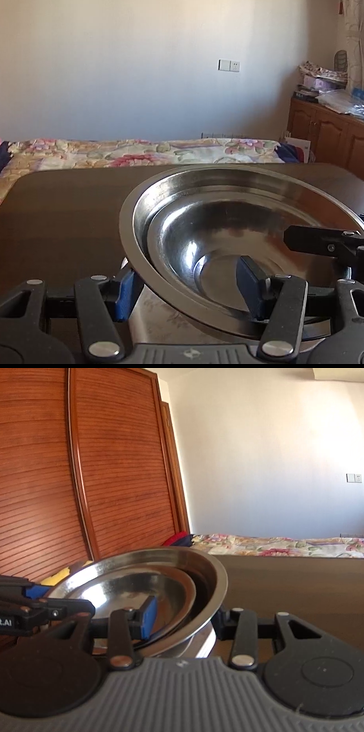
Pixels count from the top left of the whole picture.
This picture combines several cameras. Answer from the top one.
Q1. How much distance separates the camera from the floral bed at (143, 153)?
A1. 1.39 m

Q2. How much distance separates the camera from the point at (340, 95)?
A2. 1.83 m

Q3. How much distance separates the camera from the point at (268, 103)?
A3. 2.30 m

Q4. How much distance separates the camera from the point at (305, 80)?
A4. 2.13 m

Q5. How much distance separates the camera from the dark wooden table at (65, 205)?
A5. 0.39 m

